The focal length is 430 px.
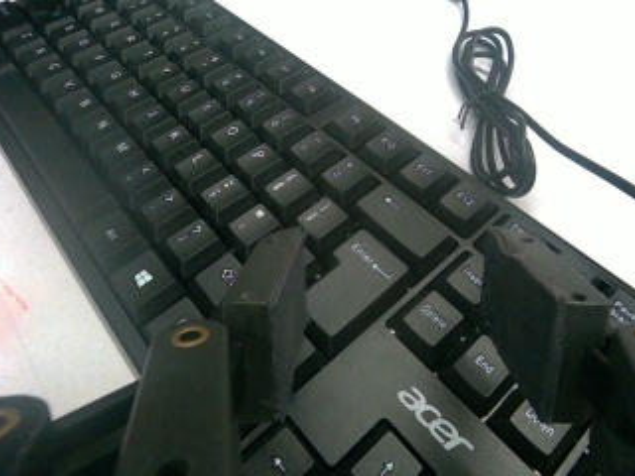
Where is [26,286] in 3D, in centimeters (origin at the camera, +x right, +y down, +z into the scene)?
(-10.7, 1.8, 16.9)

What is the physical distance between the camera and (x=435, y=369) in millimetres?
121

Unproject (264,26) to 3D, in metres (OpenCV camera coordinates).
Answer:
(-0.031, -0.127, 0.261)

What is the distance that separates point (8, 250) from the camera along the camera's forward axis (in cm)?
17.9

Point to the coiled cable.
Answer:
[491,110]

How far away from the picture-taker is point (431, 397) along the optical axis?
0.12 metres

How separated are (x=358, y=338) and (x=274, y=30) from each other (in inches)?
8.04

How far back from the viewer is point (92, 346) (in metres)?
0.15

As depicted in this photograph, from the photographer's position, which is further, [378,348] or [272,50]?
[272,50]

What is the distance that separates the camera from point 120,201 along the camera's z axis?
0.551ft

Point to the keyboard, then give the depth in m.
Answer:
(135,127), 0.186 m

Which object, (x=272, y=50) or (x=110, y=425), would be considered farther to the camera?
(x=272, y=50)

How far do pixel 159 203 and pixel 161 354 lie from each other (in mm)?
103

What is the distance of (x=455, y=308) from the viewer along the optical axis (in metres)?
0.12

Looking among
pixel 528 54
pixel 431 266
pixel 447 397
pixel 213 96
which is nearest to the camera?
pixel 447 397

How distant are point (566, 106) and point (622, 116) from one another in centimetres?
2.6

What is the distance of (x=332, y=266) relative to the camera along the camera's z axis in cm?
14.0

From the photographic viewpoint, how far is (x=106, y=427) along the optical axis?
0.212 ft

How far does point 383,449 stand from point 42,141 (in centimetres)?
18.0
